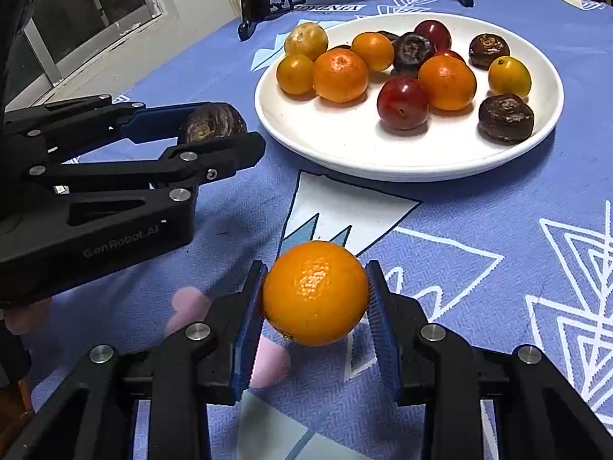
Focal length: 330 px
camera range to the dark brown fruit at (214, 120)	6.4 inches
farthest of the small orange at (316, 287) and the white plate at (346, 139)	The white plate
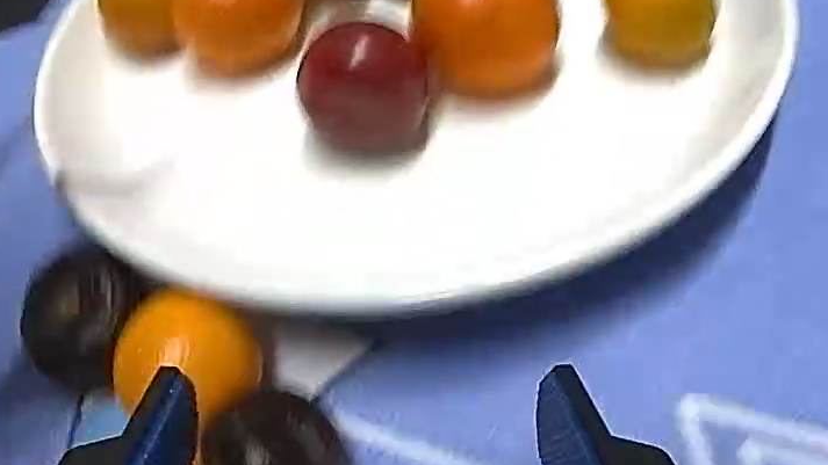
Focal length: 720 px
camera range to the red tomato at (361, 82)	7.6 inches
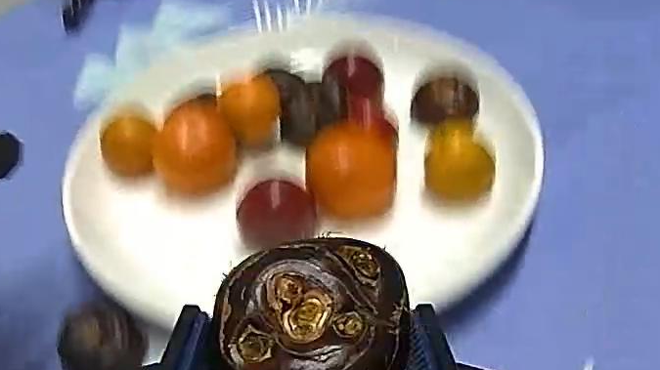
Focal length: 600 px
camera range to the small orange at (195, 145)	12.3 inches
